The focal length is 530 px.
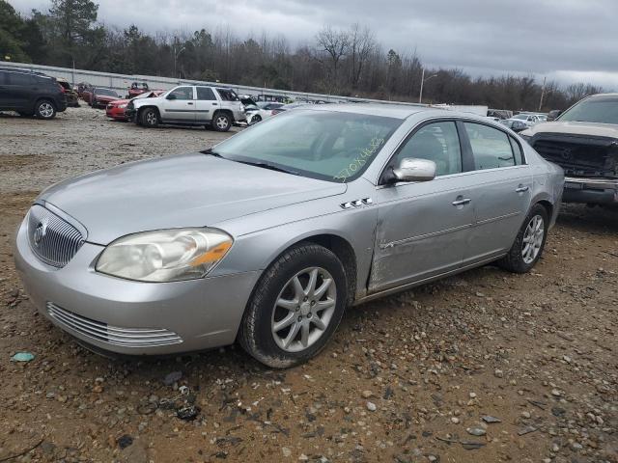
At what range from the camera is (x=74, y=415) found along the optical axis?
99.2 inches

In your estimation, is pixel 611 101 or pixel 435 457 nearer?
pixel 435 457

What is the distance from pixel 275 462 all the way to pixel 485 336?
1.99 m

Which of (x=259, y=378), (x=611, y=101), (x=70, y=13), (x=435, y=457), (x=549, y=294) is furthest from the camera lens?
(x=70, y=13)

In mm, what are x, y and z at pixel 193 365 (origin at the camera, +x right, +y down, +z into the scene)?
(-654, 758, 3006)

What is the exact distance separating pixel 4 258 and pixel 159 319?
2661mm

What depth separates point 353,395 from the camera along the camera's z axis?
2.87 m

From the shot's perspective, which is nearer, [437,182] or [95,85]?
[437,182]

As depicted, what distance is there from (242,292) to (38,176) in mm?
6981

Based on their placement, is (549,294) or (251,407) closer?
(251,407)

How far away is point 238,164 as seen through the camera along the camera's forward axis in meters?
3.67

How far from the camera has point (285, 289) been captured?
294cm

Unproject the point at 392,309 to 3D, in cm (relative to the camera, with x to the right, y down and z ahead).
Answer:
(63, 59, 402)

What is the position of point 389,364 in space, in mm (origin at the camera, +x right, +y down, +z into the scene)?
(492, 810, 3234)

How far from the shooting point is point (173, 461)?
2.29 metres

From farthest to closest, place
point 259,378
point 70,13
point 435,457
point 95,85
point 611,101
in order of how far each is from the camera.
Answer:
point 70,13
point 95,85
point 611,101
point 259,378
point 435,457

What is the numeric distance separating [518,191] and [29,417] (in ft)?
13.0

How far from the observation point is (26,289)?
9.66 ft

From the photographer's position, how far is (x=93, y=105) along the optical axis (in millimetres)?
32281

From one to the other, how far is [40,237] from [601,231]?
23.3ft

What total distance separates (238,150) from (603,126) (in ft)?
19.0

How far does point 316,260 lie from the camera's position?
296cm

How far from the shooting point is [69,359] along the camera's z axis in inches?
117
